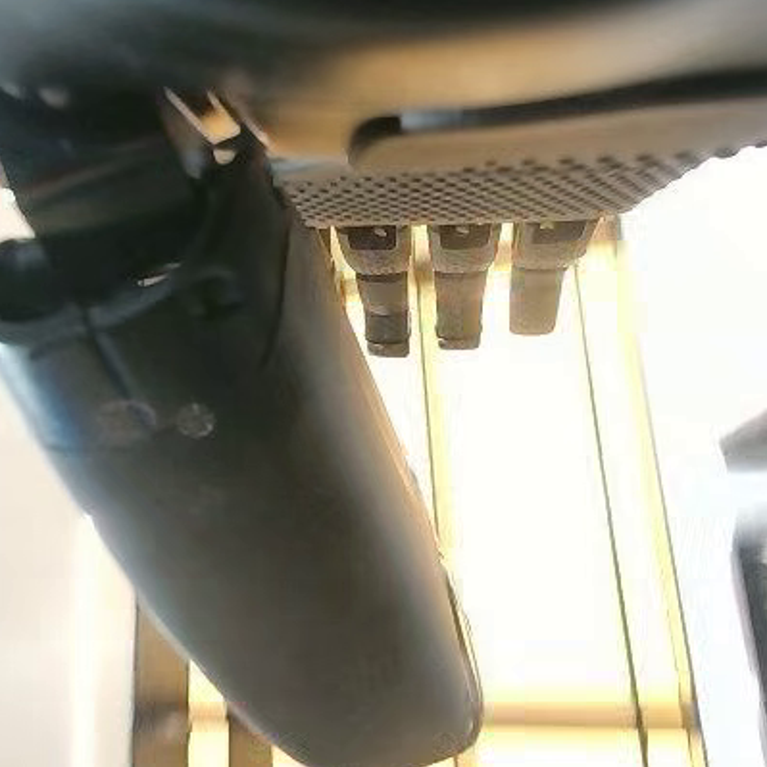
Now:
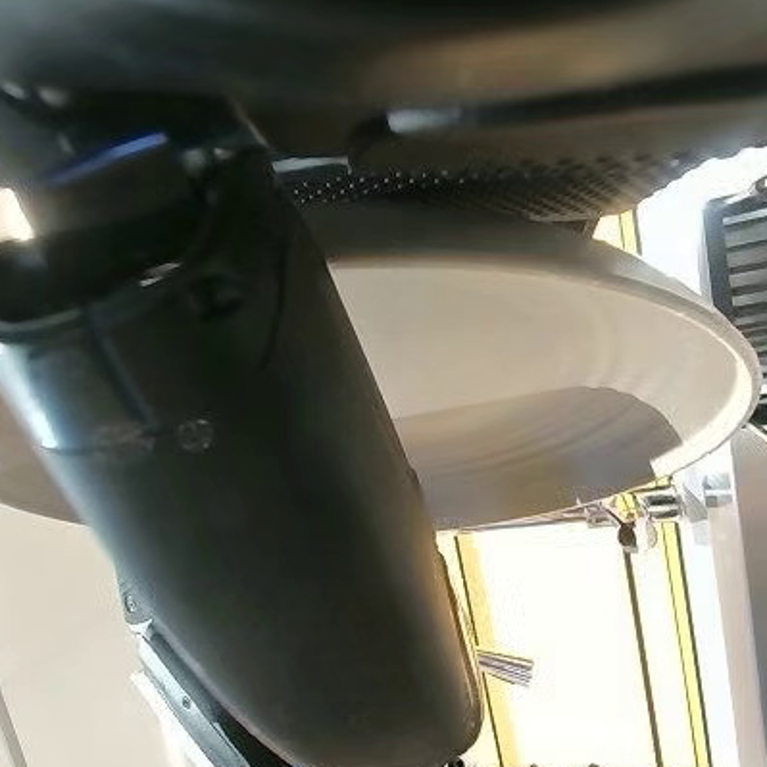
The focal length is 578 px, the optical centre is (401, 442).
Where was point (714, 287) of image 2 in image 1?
[754, 617]
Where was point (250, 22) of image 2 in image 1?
on the gripper
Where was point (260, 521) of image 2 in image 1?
on the gripper
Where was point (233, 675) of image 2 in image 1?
on the gripper
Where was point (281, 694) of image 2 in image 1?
on the gripper
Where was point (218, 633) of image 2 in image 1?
on the gripper
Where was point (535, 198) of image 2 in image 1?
on the gripper
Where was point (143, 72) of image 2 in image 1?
on the gripper
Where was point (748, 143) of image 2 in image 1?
on the gripper
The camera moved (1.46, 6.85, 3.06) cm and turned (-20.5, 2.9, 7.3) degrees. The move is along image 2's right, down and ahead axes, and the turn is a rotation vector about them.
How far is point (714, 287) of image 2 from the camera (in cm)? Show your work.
Match in image 1: (754, 617)
Lens distortion: small
Corrected for the turn = (754, 617) rotated by (20.5, -2.9, -7.3) degrees = (711, 362)
Shift in y = 362 - 287 = 75 px
Pixels from centre = 362 - 442 = -80 px
Depth = (focal length * move down - pixels from centre * move ahead) / shift = (578 * 6.85 - (-80) * 3.06) / 75 = (3959.3 - (-244.8)) / 75 = 4204.1 / 75 = 56.1 cm
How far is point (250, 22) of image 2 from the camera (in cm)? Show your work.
Match in image 1: it moves with the camera, so can't triangulate
Depth: about 4.5 cm
